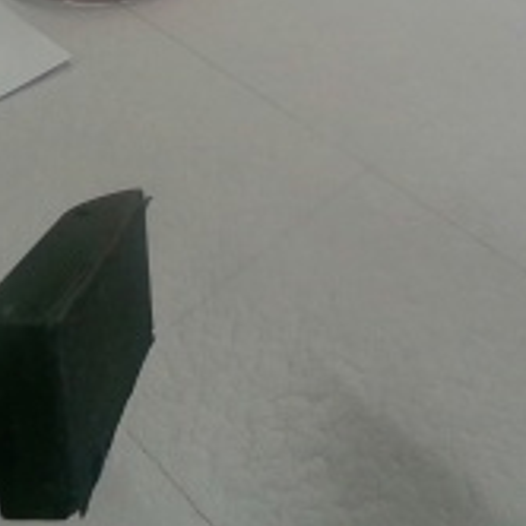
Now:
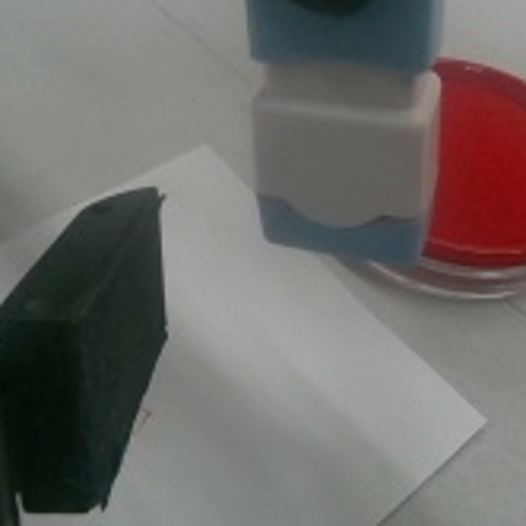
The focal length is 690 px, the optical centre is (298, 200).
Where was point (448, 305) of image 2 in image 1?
[74, 8]
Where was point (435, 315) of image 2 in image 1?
[63, 13]
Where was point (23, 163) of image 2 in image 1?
out of view
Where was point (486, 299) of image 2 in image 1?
[104, 4]
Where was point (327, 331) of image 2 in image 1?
out of view
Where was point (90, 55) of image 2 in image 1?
out of view
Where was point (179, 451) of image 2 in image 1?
out of view
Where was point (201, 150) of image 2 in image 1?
out of view
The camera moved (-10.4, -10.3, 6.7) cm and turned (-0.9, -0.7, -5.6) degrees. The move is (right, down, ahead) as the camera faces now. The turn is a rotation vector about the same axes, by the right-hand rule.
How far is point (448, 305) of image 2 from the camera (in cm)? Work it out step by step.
In image 1: (74, 8)
Lens distortion: small
With the camera's turn undone = (74, 8) rotated by (0.9, 0.7, 5.6) degrees = (103, -24)
Shift in x = 103 - 448 = -345 px
Pixels from centre = 103 - 298 = -195 px
Depth = (focal length * move right - pixels from centre * move ahead) / shift = (690 * (-10.4) - (-195) * 6.7) / (-345) = (-7176 - (-1306.5)) / (-345) = -5869.5 / (-345) = 17.0 cm
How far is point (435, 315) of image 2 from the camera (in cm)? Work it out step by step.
In image 1: (63, 13)
Lens distortion: small
With the camera's turn undone = (63, 13) rotated by (0.9, 0.7, 5.6) degrees = (91, -20)
Shift in x = 91 - 435 = -344 px
Pixels from centre = 91 - 298 = -207 px
Depth = (focal length * move right - pixels from centre * move ahead) / shift = (690 * (-10.4) - (-207) * 6.7) / (-344) = (-7176 - (-1386.9)) / (-344) = -5789.1 / (-344) = 16.8 cm
